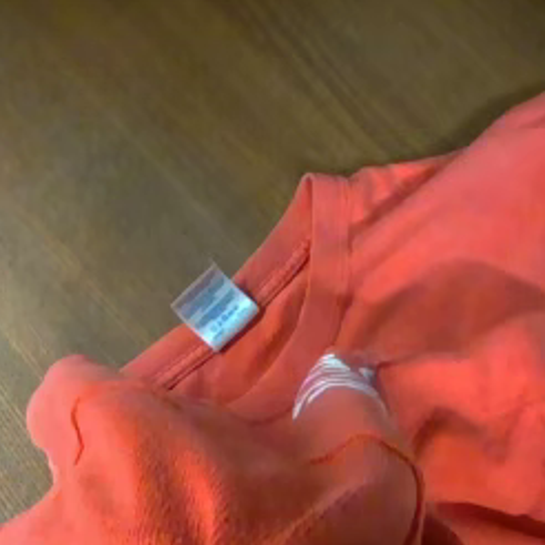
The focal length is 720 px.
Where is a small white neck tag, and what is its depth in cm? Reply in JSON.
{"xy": [213, 306], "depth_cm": 38.8}
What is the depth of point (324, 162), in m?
0.420
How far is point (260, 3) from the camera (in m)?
0.445
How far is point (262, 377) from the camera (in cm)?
38.2
